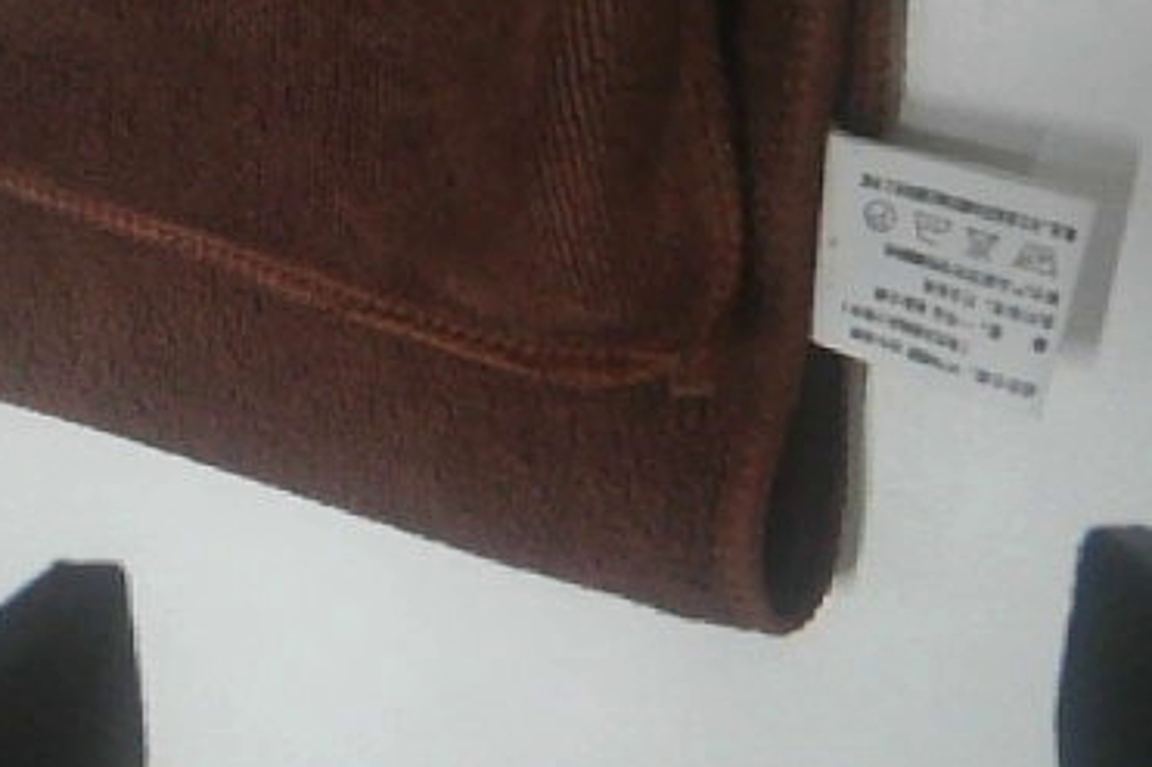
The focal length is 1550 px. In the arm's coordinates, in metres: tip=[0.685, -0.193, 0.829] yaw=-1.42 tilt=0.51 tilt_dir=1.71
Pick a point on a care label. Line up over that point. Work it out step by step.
Care label: pixel (970, 246)
Spot straight below the gripper: (871, 338)
Error right in the picture ≈ 0.010 m
Error up in the picture ≈ 0.014 m
Picture right, in the arm's axes = (cos(yaw), sin(yaw)) = (cos(-1.42), sin(-1.42)) = (0.150, -0.989)
Picture up, in the arm's axes = (-sin(yaw), cos(yaw)) = (0.989, 0.150)
Move = error right * picture right + error up * picture up = 0.010 * (0.150, -0.989) + 0.014 * (0.989, 0.150) = (0.015, -0.008) m
Target = tip + move = (0.685, -0.193) + (0.015, -0.008) = (0.700, -0.201) m
Length of the move = sqrt(0.015^2 + (-0.008)^2) = 0.017 m
Lined up to begin with (within 0.02 m)? 0.017 < 0.02, so yes
